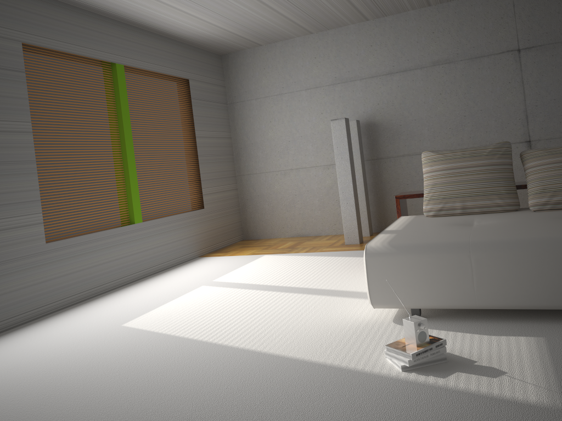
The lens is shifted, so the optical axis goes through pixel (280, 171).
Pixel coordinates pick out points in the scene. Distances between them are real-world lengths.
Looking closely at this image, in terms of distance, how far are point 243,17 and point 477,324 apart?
4788mm

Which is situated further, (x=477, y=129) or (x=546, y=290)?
(x=477, y=129)

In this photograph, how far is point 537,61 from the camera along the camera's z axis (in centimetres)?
633

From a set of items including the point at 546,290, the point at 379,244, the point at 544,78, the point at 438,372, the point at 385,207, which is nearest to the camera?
the point at 438,372

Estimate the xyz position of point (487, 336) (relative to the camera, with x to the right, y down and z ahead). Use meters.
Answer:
(1.19, 0.96, 2.81)

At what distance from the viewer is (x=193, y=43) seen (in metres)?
7.26

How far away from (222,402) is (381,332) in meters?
1.16

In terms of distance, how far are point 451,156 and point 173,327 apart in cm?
284

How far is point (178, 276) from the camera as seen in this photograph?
568 cm

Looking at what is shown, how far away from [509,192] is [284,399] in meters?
2.78

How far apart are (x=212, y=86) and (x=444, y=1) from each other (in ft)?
12.0

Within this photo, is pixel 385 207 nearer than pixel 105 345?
No

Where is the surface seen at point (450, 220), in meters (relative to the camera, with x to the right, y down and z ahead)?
(1.40, 0.40, 4.00)

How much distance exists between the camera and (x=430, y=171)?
178 inches

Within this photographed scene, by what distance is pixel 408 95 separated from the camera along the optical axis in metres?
7.00

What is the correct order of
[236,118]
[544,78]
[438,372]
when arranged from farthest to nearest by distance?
[236,118] → [544,78] → [438,372]

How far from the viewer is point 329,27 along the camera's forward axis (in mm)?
7263

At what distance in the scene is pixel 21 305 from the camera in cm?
433

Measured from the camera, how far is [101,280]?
17.1 feet

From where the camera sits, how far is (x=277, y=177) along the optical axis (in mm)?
7878

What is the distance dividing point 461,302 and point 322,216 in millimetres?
4584

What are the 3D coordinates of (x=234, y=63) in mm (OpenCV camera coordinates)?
(-773, -1809, 8084)

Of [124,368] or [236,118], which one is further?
[236,118]
